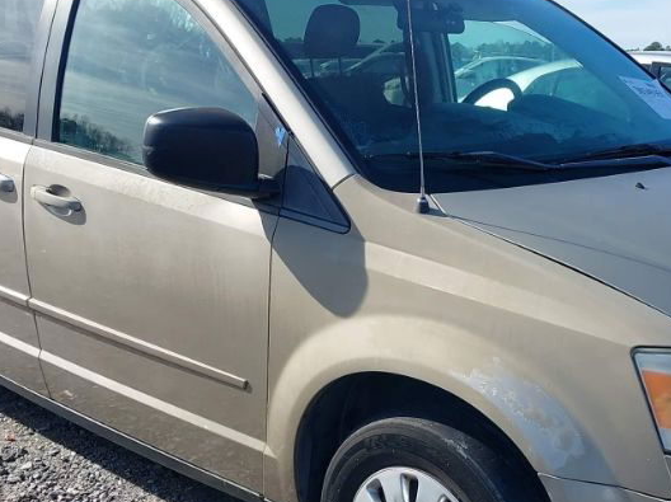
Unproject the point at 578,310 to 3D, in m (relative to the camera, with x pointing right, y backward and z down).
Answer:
(0.52, -2.26, 0.13)

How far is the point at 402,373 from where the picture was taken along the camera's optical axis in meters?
2.49

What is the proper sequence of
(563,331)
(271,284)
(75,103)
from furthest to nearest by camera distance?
(75,103) > (271,284) > (563,331)

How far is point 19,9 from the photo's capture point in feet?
12.4

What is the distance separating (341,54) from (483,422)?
3.88ft

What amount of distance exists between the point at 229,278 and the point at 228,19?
721 millimetres

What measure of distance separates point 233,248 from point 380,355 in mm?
590

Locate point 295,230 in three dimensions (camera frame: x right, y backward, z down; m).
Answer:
(-0.10, -2.78, -0.05)

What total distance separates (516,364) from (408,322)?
0.31 meters

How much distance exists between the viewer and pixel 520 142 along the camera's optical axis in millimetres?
3049

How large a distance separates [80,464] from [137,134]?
4.72ft

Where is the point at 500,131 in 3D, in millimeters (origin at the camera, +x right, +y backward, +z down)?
(472, -3079, -340)

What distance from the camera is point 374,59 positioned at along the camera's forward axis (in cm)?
314

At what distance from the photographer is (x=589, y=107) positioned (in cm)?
341

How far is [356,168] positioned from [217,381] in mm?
748

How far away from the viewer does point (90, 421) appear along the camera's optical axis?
11.8 ft

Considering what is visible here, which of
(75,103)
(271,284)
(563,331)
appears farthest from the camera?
(75,103)

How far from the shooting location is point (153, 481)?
3.90 m

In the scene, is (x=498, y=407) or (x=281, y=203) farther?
(x=281, y=203)

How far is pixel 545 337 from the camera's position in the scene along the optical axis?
2.28 meters

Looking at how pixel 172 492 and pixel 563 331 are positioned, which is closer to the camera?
pixel 563 331

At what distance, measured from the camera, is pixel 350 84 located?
3.00m

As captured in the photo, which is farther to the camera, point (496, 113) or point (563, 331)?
point (496, 113)
